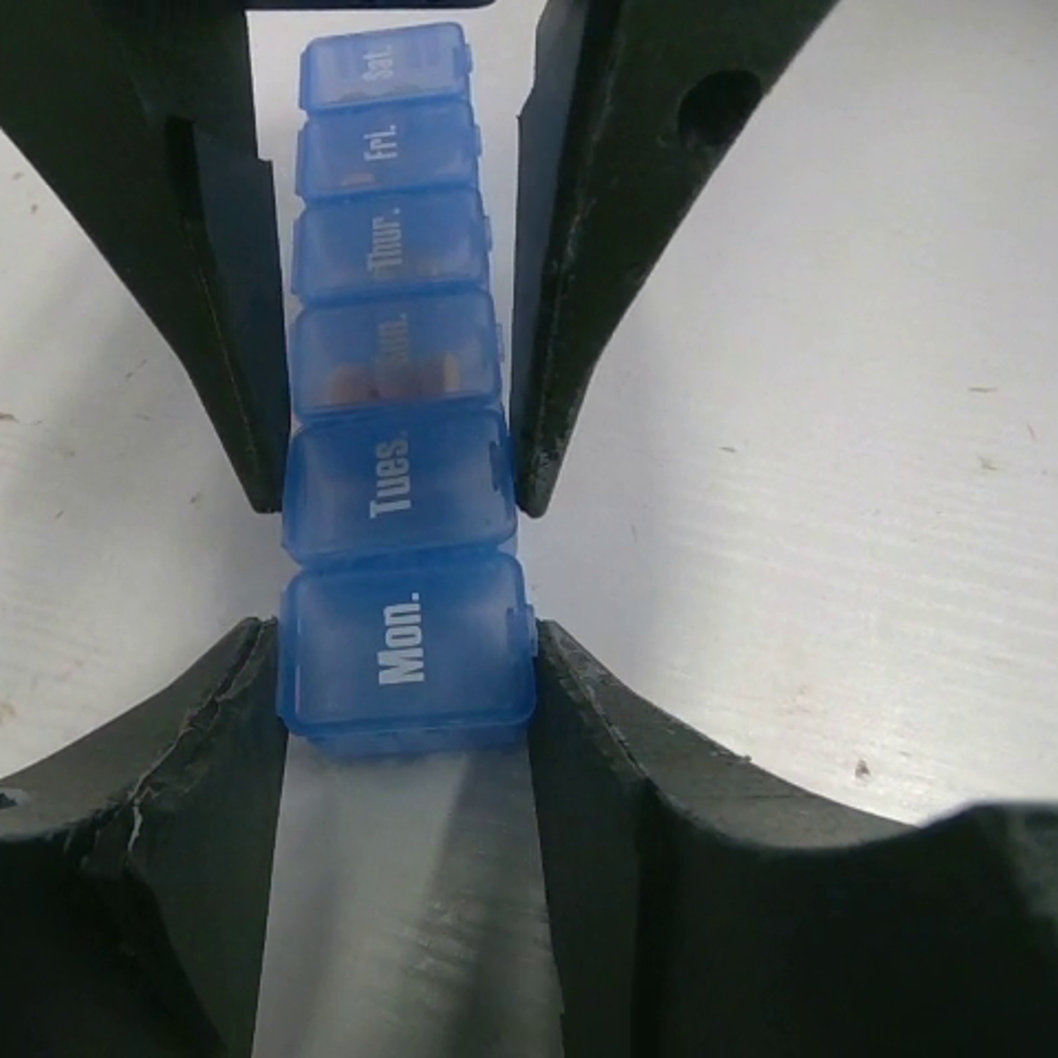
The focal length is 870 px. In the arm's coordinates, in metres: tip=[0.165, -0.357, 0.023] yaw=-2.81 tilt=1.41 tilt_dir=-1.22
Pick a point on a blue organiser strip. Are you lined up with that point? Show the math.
Blue organiser strip: pixel (404, 616)
Going straight down, the gripper lands at: (409, 642)
Error right in the image ≈ 0.002 m
Error up in the image ≈ -0.003 m
Image right, in the arm's axes = (cos(yaw), sin(yaw)) = (cos(-2.81), sin(-2.81)) = (-0.946, -0.326)
Image up, in the arm's axes = (-sin(yaw), cos(yaw)) = (0.326, -0.946)
Move = error right × image right + error up × image up = 0.002 × (-0.946, -0.326) + (-0.003) × (0.326, -0.946) = (-0.003, 0.002) m
Goal = tip + move = (0.165, -0.357) + (-0.003, 0.002) = (0.162, -0.355) m
Length of the move = √((-0.003)² + 0.002²) = 0.004 m
Lined up (within 0.02 m)? 0.004 < 0.02, so yes
